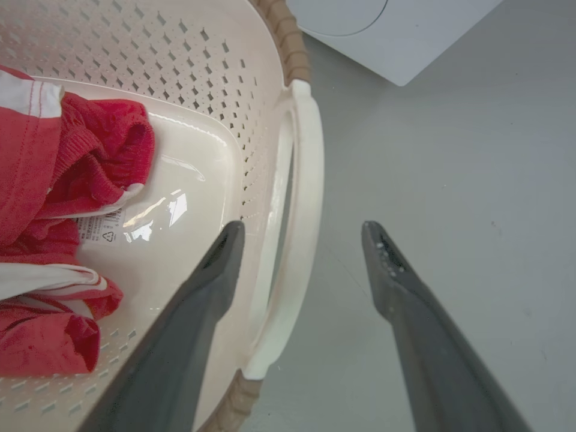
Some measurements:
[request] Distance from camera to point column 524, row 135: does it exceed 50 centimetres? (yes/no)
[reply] No
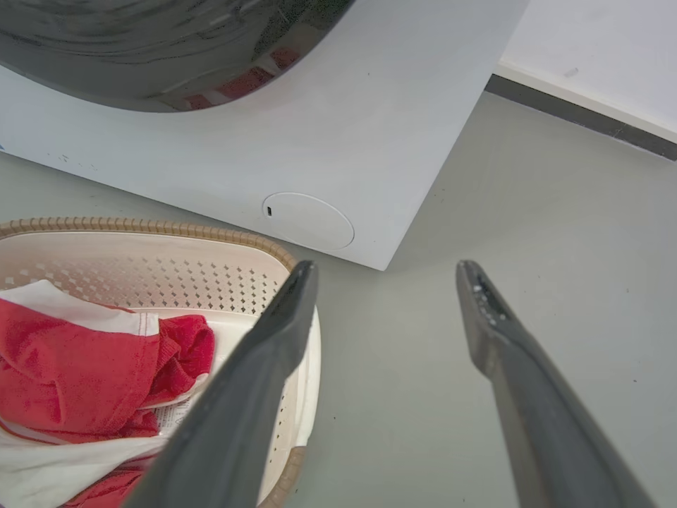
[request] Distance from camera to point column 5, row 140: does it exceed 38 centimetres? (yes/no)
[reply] Yes
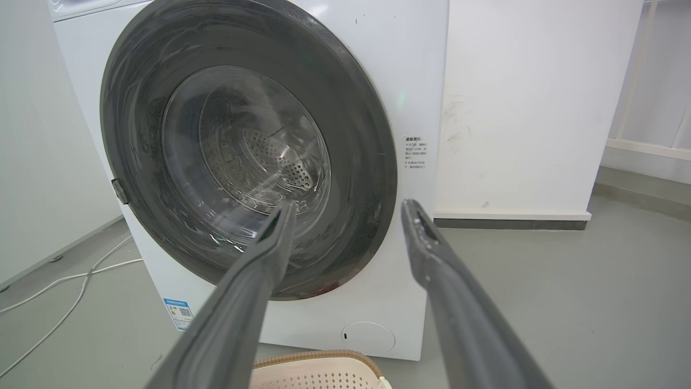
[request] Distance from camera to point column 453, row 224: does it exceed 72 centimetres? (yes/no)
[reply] Yes
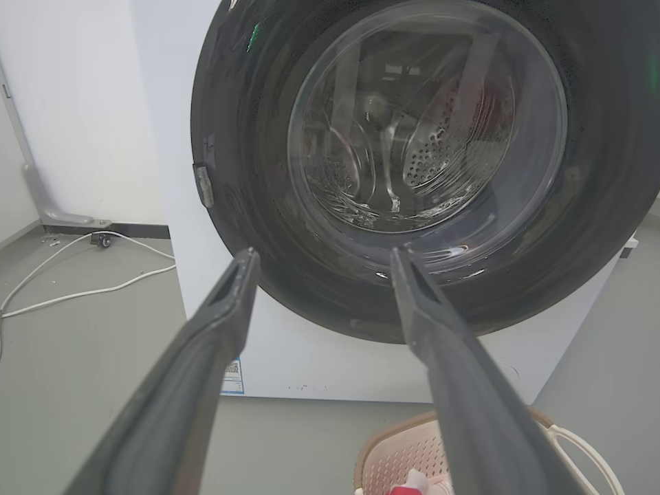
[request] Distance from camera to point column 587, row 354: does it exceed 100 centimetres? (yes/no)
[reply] No
